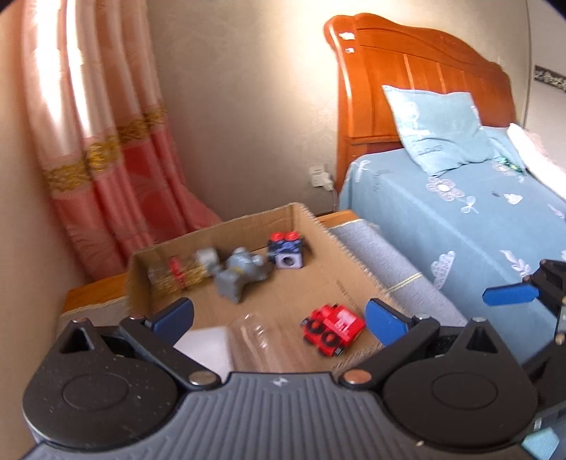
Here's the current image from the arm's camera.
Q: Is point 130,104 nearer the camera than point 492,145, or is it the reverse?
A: point 130,104
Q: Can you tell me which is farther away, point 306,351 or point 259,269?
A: point 259,269
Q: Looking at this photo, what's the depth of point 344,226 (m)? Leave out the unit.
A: 0.437
